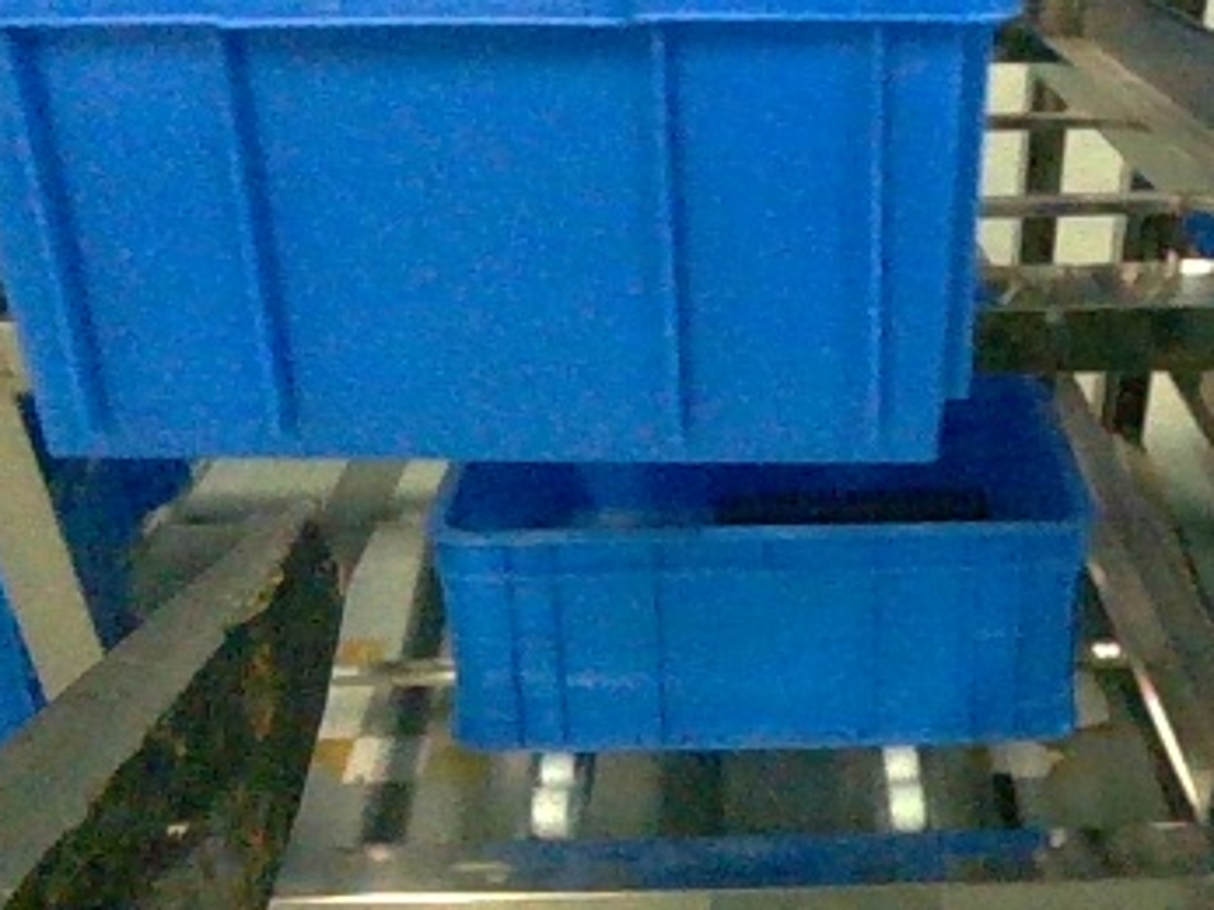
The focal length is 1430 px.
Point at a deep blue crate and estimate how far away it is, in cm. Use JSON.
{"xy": [641, 607], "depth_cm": 88.4}
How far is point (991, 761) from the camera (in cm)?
119.1
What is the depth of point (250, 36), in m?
0.425
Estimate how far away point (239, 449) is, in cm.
48.6
